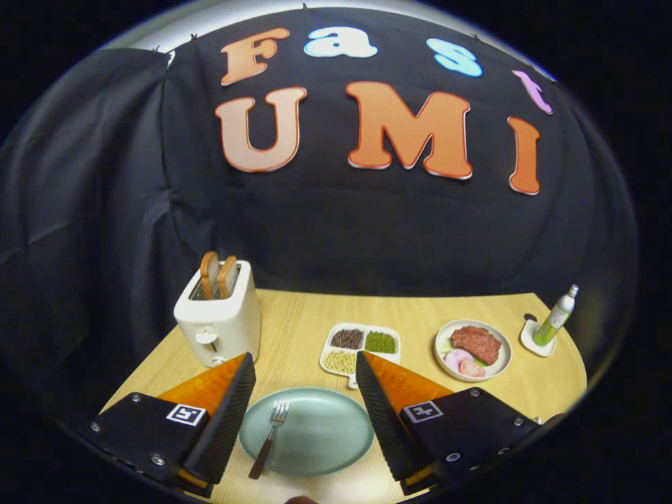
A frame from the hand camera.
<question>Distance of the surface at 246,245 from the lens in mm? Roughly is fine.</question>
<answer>756</answer>
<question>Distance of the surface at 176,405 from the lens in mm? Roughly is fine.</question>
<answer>55</answer>
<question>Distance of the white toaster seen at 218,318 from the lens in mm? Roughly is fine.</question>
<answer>294</answer>
